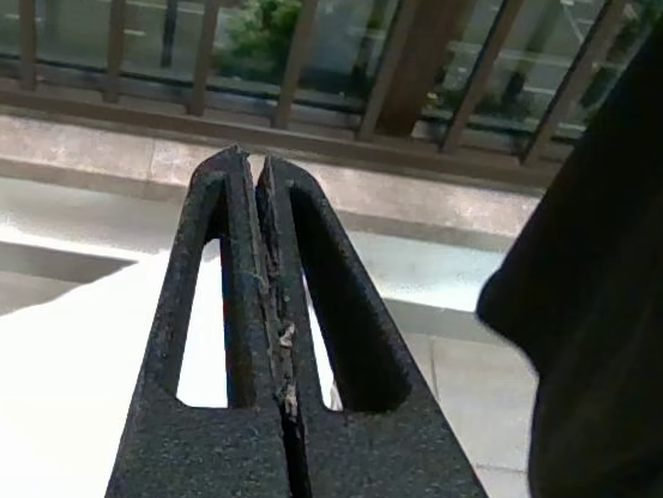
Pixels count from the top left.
When the point at (223, 64) and the white garment at (42, 400) are compared by distance to the camera, the closer is the white garment at (42, 400).
In camera coordinates, the point at (281, 34) has a depth of 108.1 cm.
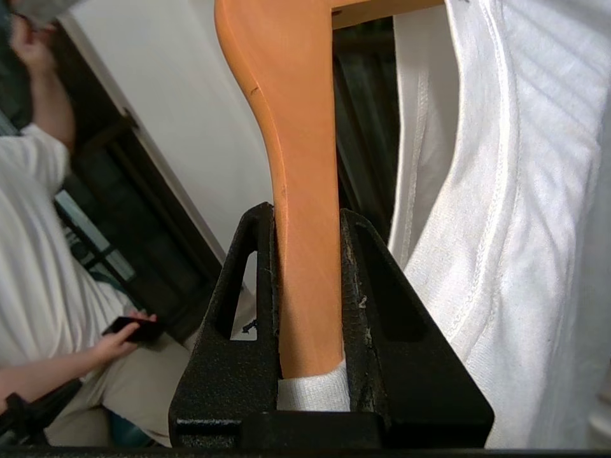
When the point at (15, 180) and the point at (136, 20) are compared by distance to the camera, the closer is the point at (15, 180).
In camera coordinates, the point at (203, 275) has a depth of 163.3 cm.
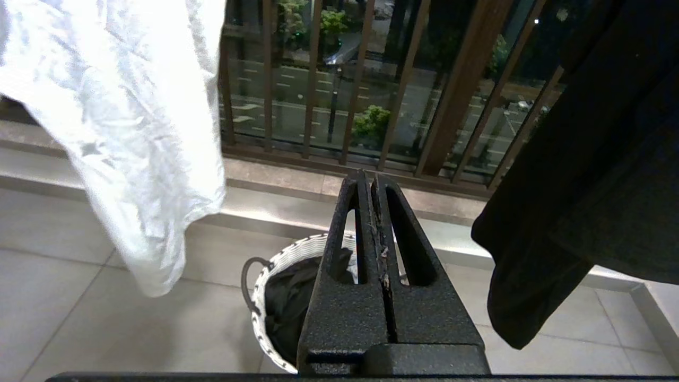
When the point at (445, 107) and the laundry basket at (265, 297) are compared by distance to the camera, the closer is the laundry basket at (265, 297).
In camera coordinates, the point at (549, 68) has a depth of 89.1 cm.
